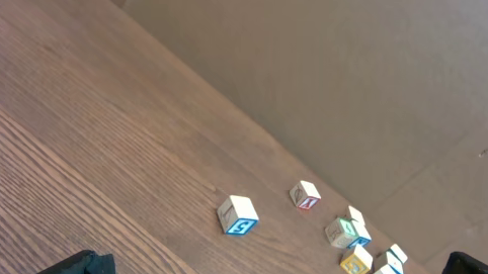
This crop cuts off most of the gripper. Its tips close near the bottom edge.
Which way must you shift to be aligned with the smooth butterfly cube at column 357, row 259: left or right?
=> Right
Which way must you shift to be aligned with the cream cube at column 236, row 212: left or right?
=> Left
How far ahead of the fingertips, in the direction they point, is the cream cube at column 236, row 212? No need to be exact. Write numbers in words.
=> Twenty-one centimetres
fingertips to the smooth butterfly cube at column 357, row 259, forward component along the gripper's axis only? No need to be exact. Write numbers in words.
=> Twenty-seven centimetres
